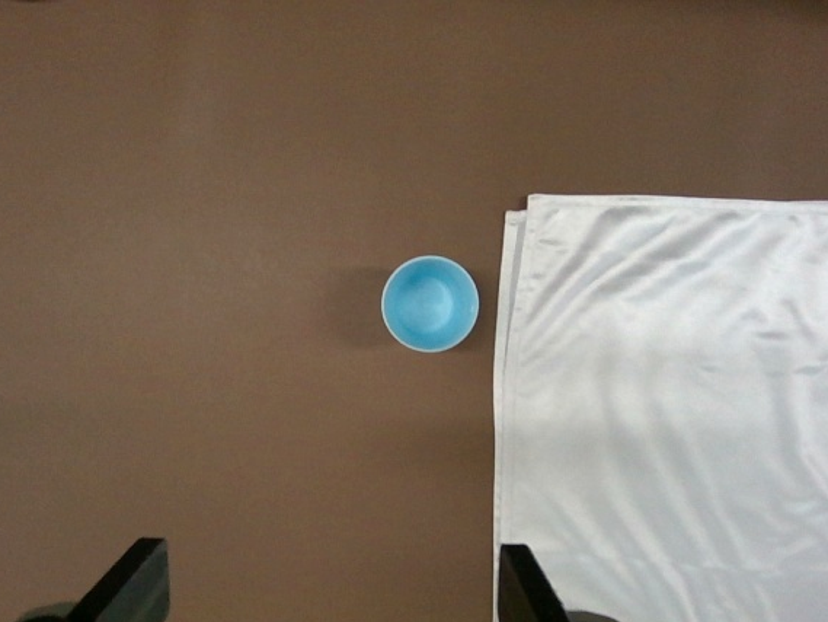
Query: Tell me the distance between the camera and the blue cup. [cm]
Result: 52.4 cm
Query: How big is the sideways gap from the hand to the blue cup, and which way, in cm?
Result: 6.7 cm to the right
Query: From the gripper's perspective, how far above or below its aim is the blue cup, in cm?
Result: 8.7 cm up
